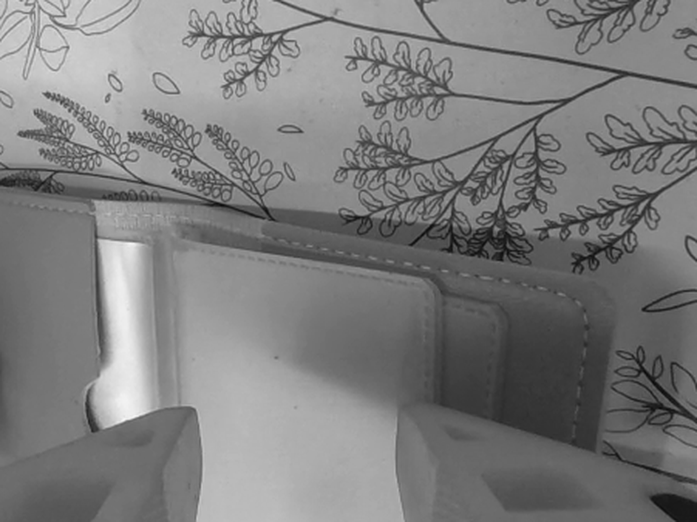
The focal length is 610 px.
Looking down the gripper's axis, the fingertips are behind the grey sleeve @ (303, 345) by 0.024 m.
